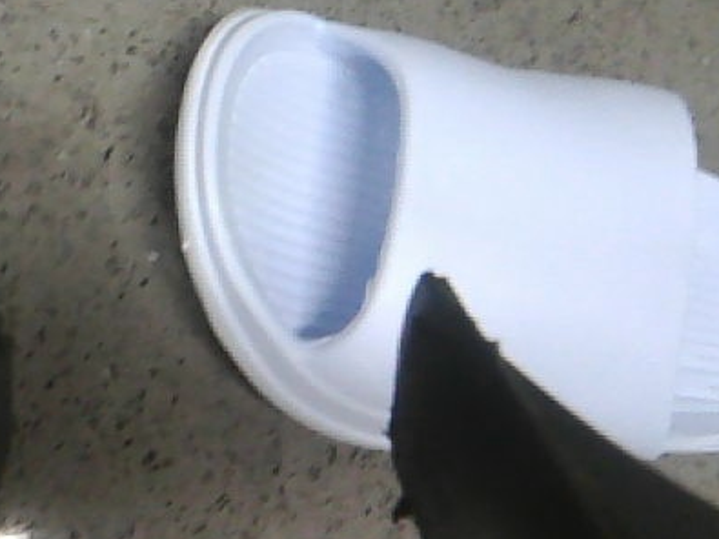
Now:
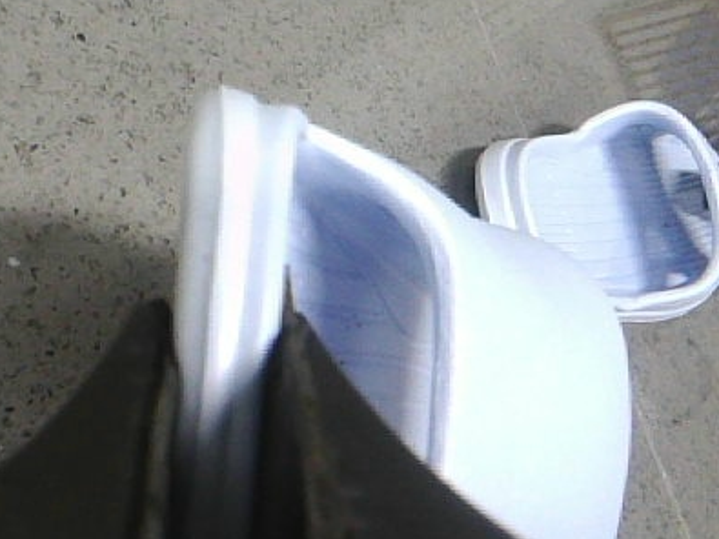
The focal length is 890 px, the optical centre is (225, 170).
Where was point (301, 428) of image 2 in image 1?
on the gripper
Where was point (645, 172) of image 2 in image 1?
out of view
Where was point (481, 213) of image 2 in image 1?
out of view
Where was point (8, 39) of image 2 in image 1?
[656, 56]
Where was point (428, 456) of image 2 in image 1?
out of view
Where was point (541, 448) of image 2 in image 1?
out of view
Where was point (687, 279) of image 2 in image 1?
out of view
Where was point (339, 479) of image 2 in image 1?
on the gripper
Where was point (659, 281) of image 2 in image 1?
out of view
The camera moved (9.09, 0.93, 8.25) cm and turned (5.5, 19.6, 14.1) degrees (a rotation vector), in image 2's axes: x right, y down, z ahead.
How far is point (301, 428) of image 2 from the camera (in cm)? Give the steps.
Same point in image 1: it moves with the camera, so can't triangulate
Estimated depth ≈ 8.9 cm
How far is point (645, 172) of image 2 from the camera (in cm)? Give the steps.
Same point in image 1: out of view, so can't triangulate
Estimated depth ≈ 47.3 cm
